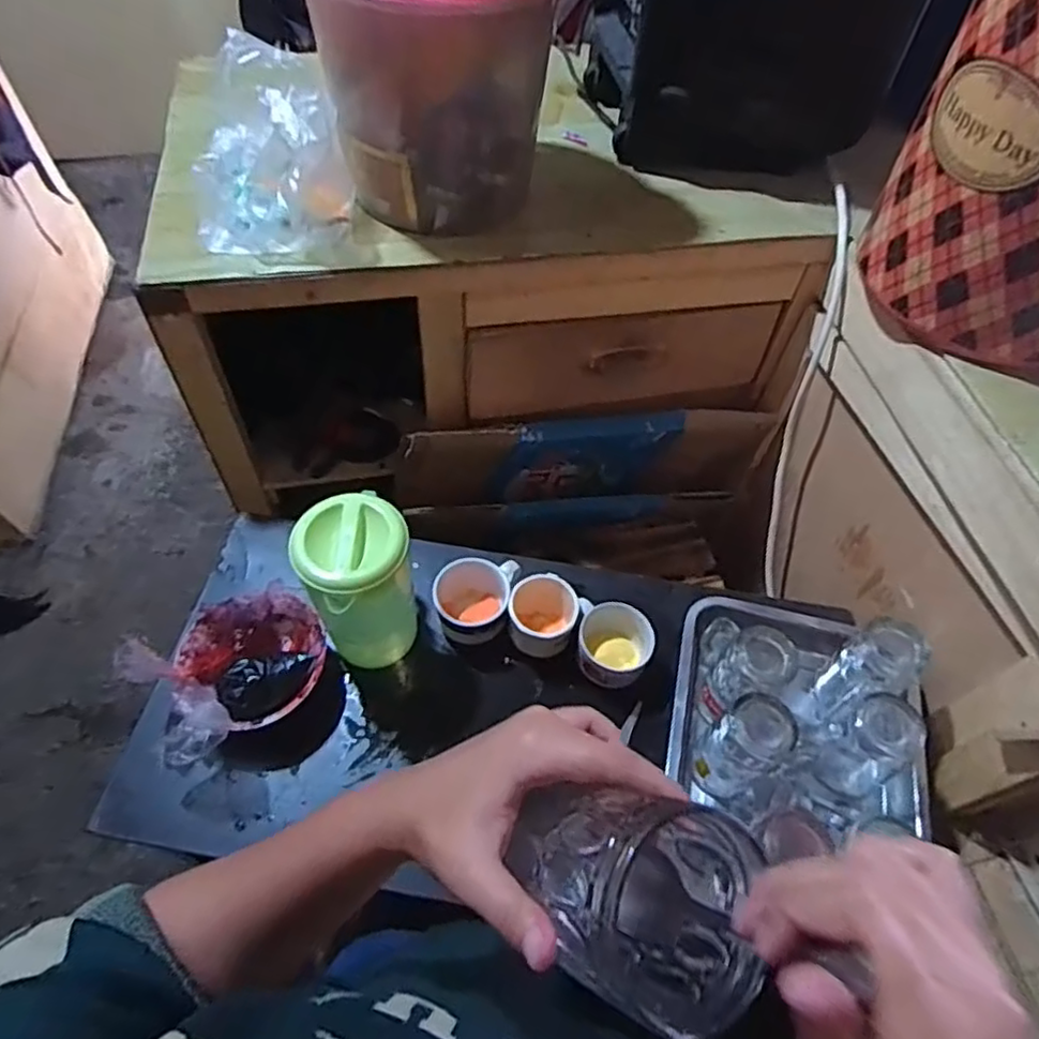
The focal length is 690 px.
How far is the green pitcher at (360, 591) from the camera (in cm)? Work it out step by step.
Edge pixels: (355, 492), (355, 667)
Physical size ≈ 18.7 cm
Apparent size = 667 − 492 = 175 px
Depth = focal length × physical size / apparent size = 690 × 18.7 / 175 = 73.7 cm
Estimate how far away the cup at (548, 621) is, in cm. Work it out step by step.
Edge pixels: (542, 573), (542, 659)
Physical size ≈ 10.0 cm
Apparent size = 659 − 573 = 86 px
Depth = focal length × physical size / apparent size = 690 × 10.0 / 86 = 80.2 cm
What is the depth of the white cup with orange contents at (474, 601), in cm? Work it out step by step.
Edge pixels: (472, 556), (472, 646)
Physical size ≈ 10.6 cm
Apparent size = 646 − 556 = 90 px
Depth = focal length × physical size / apparent size = 690 × 10.6 / 90 = 81.3 cm
